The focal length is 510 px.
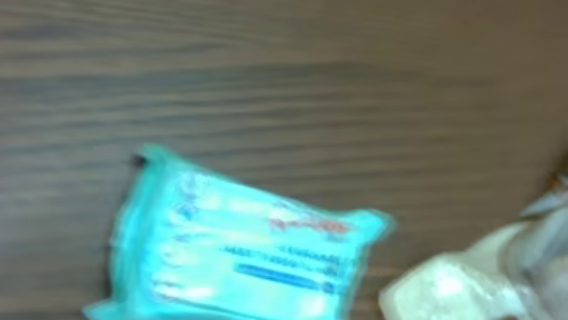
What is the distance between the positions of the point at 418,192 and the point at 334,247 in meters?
0.067

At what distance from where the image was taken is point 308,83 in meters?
0.285

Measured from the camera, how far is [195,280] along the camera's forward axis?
0.768ft

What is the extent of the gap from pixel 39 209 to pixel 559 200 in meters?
0.304

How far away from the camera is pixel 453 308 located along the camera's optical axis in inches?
10.80

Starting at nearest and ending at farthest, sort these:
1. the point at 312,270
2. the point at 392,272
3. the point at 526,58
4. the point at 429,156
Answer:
the point at 312,270 → the point at 392,272 → the point at 429,156 → the point at 526,58

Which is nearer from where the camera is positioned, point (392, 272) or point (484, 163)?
point (392, 272)

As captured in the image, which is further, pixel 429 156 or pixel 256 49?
pixel 429 156

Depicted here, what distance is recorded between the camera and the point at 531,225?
1.025 ft

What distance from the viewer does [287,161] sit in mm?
269

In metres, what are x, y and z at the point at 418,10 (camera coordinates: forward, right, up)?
(0.329, 0.088, 0.097)

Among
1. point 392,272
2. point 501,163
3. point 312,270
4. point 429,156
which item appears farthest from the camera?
point 501,163

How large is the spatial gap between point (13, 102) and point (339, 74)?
0.169 metres

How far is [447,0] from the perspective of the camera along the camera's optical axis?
0.341 metres

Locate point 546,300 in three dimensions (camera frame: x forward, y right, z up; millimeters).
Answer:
(282, 149, -80)

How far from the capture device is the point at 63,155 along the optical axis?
0.744 ft

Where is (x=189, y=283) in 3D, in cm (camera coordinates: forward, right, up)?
(23.3, -4.3, -5.7)

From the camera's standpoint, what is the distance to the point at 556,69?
0.370 metres

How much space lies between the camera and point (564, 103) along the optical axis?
364 millimetres

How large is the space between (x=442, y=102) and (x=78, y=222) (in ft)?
0.732

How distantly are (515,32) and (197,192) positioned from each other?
261mm

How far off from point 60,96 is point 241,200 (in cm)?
9.7

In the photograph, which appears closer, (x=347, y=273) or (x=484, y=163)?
(x=347, y=273)
